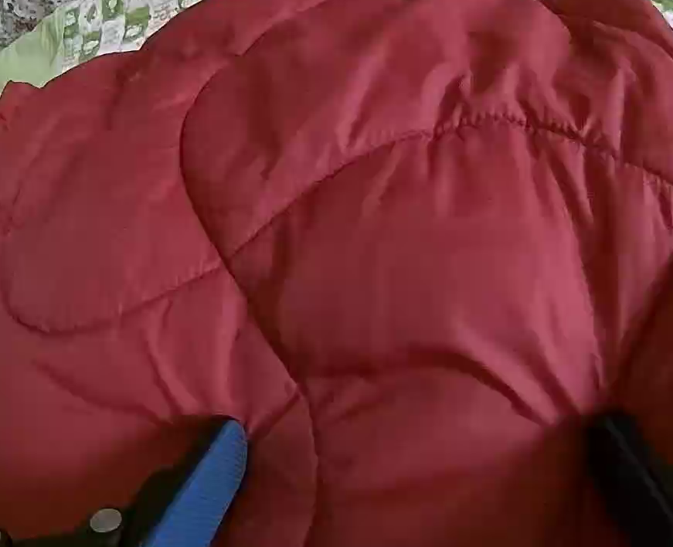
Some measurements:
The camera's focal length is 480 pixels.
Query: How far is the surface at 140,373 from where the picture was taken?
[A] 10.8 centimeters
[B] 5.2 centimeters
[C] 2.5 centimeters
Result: [A] 10.8 centimeters
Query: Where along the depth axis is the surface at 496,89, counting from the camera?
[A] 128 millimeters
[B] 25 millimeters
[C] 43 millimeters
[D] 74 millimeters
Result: [A] 128 millimeters
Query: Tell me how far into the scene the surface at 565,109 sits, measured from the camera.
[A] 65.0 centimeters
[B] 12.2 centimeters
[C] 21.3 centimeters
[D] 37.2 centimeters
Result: [B] 12.2 centimeters
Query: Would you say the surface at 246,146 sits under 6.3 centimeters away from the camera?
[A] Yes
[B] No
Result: [B] No
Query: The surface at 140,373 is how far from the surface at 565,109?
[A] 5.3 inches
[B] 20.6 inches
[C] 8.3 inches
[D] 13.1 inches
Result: [A] 5.3 inches
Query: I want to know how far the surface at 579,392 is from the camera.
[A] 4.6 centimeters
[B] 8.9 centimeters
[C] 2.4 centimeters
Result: [B] 8.9 centimeters
